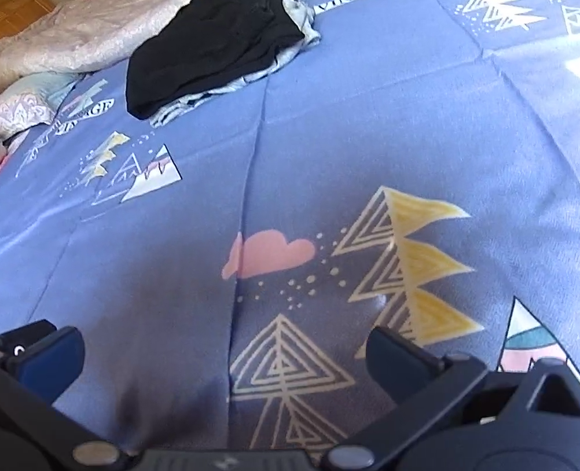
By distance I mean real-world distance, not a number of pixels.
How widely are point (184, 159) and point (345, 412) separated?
34.3 cm

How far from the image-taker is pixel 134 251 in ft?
1.267

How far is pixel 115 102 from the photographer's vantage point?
0.735 metres

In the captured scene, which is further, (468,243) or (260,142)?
(260,142)

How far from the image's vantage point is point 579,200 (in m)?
0.226

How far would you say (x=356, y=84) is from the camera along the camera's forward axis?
42.7 centimetres

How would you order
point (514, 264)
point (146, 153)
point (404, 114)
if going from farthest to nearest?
point (146, 153)
point (404, 114)
point (514, 264)

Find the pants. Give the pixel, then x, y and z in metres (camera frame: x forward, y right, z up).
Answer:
(213,47), at (0.520, -0.092, 0.239)

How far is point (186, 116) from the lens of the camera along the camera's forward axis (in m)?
0.552

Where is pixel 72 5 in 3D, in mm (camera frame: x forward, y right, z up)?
(1439, -845, 934)

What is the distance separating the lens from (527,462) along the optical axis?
0.053 meters

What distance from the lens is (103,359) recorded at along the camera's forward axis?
30.0 centimetres

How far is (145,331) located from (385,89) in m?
0.302

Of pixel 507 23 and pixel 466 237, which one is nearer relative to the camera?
pixel 466 237

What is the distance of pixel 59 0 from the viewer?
66.04 inches

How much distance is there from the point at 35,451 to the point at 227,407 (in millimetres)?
202

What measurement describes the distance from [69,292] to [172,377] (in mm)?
183

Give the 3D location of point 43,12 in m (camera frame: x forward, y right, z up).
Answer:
(1.437, -0.981, 0.929)
